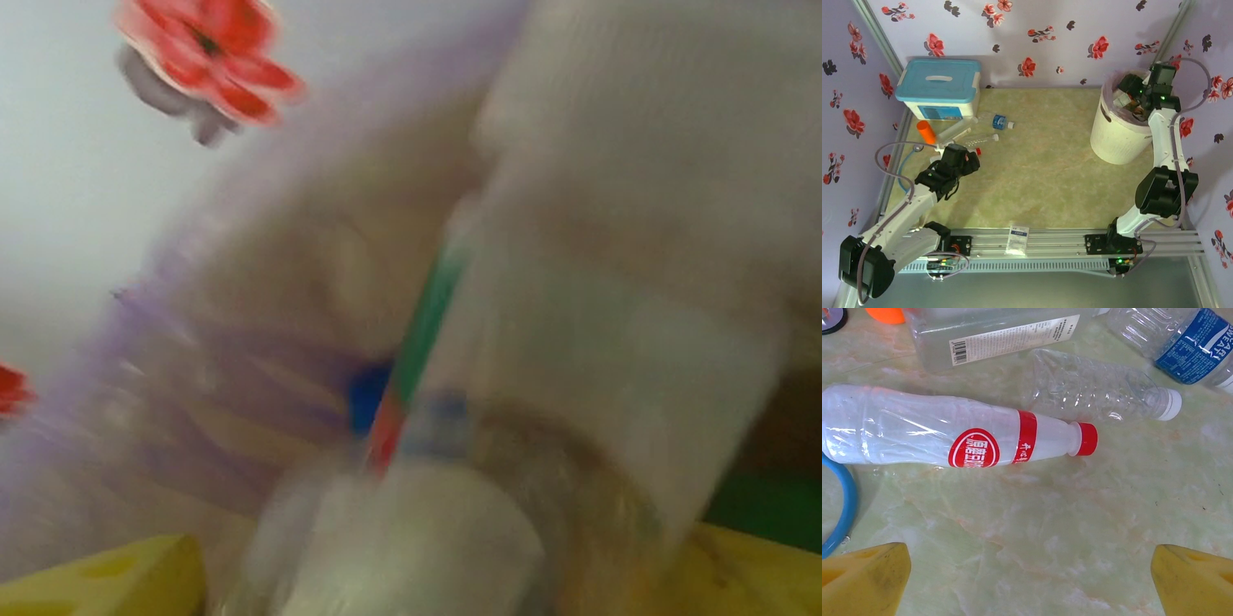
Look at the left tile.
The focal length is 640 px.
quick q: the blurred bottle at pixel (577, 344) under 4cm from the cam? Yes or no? No
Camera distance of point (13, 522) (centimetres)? 11.2cm
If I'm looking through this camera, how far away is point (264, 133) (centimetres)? 38.9cm
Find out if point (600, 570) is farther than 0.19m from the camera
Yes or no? No
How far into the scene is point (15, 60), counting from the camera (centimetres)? 31.5cm
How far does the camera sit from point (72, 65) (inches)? 12.8in
